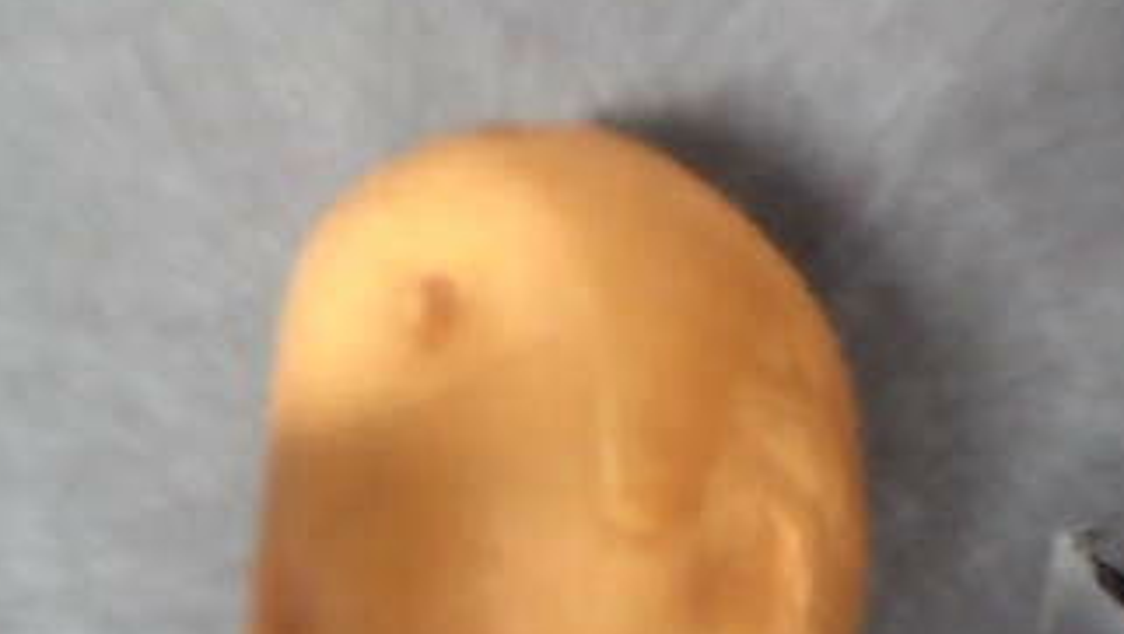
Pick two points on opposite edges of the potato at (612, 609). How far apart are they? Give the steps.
Physical size ≈ 5.9 cm
Edges: (257, 575), (857, 633)
Size in the image = sqrt((857 - 257)^2 + (633 - 575)^2) = 603 px
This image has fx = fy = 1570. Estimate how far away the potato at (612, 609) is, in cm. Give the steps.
Distance from the camera = focal length * physical size / size in the image = 1570 * 5.9 / 603 = 15.4 cm
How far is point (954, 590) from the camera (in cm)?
18.9
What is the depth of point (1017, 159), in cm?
18.4
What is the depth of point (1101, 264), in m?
0.183
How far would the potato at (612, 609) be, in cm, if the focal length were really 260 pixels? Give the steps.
Distance from the camera = focal length * physical size / size in the image = 260 * 5.9 / 603 = 2.5 cm
